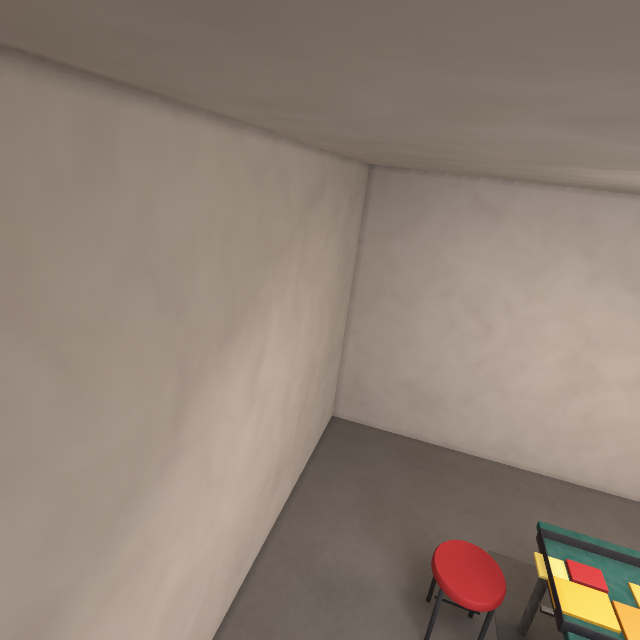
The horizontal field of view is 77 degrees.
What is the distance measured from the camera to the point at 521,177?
263.1 centimetres

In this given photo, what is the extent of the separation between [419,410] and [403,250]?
162.9 centimetres

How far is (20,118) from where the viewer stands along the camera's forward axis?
69.8 centimetres

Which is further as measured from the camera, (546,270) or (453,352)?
(453,352)

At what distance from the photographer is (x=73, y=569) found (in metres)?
1.058

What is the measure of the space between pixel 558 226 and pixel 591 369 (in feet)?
4.201

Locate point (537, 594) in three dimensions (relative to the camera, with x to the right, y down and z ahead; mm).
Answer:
(1252, 1580, 2305)

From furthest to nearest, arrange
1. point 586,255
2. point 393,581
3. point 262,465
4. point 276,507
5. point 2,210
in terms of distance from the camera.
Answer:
point 586,255 → point 276,507 → point 393,581 → point 262,465 → point 2,210

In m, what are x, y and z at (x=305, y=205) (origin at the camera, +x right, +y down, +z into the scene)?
(-0.079, -0.621, 2.173)

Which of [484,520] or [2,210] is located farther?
[484,520]

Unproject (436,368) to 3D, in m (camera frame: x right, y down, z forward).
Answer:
(1.131, 0.471, 3.886)

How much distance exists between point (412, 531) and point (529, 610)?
0.884 m

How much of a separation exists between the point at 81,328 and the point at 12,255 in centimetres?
23.0

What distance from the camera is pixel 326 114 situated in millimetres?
937

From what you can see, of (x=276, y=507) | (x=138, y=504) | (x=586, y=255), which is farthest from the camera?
(x=586, y=255)

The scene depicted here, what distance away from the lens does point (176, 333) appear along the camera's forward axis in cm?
127.8

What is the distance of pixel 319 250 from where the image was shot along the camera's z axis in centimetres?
260.7

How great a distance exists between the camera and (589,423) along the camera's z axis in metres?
3.606

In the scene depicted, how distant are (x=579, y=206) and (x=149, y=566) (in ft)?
11.860

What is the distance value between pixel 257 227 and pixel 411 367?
8.883ft

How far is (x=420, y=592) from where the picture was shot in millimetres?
2609

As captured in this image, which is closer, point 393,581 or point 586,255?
point 393,581

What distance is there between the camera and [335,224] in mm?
2851
